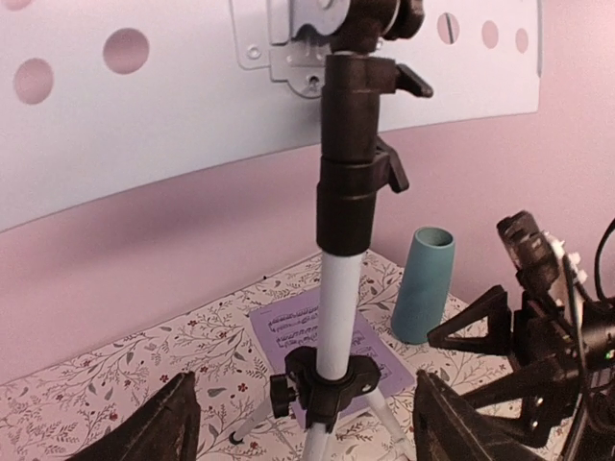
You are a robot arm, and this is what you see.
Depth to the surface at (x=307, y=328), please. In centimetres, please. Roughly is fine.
62
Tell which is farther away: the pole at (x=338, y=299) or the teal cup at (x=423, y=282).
teal cup
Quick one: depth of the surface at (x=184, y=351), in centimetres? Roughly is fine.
56
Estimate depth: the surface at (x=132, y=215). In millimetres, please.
521
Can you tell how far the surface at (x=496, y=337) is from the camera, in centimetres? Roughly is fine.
25
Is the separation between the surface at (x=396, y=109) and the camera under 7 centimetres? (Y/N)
N
